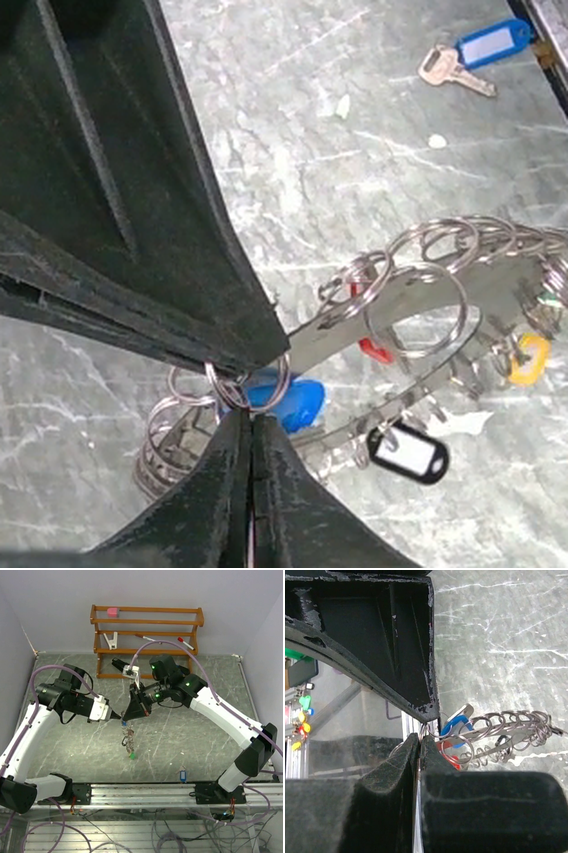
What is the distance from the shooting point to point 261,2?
1.784 feet

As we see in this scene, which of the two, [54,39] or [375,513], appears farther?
[375,513]

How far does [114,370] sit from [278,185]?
0.561 ft

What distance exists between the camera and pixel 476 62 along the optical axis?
462 mm

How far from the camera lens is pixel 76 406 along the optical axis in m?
0.49

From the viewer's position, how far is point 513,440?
387mm

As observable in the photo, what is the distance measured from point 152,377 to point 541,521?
0.851ft

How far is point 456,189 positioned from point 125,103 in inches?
13.12

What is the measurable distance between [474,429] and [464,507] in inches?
1.71

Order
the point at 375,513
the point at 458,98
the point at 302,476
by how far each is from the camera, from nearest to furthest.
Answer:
the point at 302,476
the point at 375,513
the point at 458,98

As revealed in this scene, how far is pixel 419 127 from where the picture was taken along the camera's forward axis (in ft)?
1.53

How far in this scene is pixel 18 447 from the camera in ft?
1.65

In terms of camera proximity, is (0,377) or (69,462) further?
(0,377)

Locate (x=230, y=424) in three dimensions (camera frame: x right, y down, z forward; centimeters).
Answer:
(-1.0, 2.7, 13.5)

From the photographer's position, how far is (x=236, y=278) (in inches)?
5.59

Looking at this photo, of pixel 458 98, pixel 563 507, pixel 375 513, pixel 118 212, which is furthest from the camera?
pixel 458 98

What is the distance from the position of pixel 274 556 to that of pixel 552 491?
1.103 ft

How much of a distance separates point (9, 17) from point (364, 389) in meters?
0.34

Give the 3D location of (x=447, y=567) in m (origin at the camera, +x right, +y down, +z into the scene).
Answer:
(0.090, 0.155, 0.378)

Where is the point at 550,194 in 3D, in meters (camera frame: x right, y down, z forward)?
(0.155, -0.051, 0.422)

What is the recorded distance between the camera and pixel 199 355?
5.37 inches

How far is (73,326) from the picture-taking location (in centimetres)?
13.2

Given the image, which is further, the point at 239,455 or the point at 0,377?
the point at 0,377
